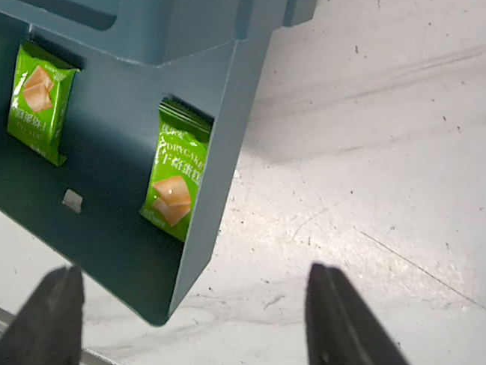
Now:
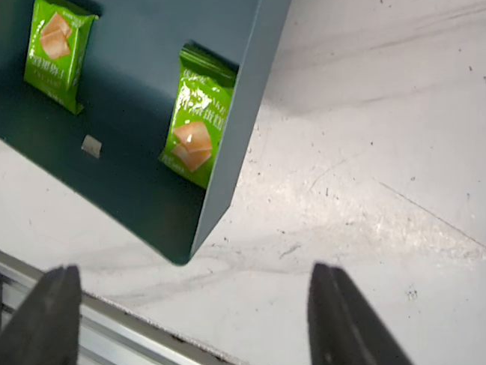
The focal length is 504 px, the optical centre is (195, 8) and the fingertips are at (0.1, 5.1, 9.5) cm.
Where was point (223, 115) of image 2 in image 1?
[200, 169]
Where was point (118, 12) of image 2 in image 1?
[99, 65]
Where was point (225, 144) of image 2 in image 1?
[203, 197]
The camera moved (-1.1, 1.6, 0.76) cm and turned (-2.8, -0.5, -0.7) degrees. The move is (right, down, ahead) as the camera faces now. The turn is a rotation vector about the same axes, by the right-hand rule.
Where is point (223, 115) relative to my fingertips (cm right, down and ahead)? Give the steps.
Match in image 1: (200, 169)
Lens distortion: small, but non-square pixels can throw off triangulation
Estimated depth ≈ 29.5 cm
Right of the camera ≈ 1.6 cm
Down from the camera ≈ 5.8 cm
Offset = (right, down, depth) - fingertips = (1.6, 5.8, 29.5) - (0.1, 5.1, 9.5) = (1.5, 0.7, 20.0) cm
Between the fingers? no
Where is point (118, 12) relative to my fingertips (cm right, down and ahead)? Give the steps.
Match in image 1: (99, 65)
Lens distortion: small, but non-square pixels can throw off triangulation
Estimated depth ≈ 34.5 cm
Right of the camera = (x - centre x) × depth / focal length = (118 - 195) × 34.5 / 504 = -5.3 cm
Down from the camera = (y - centre y) × depth / focal length = (12 - 8) × 34.5 / 504 = 0.3 cm
Offset = (right, down, depth) - fingertips = (-5.3, 0.3, 34.5) - (0.1, 5.1, 9.5) = (-5.4, -4.8, 25.0) cm
Between the fingers? no
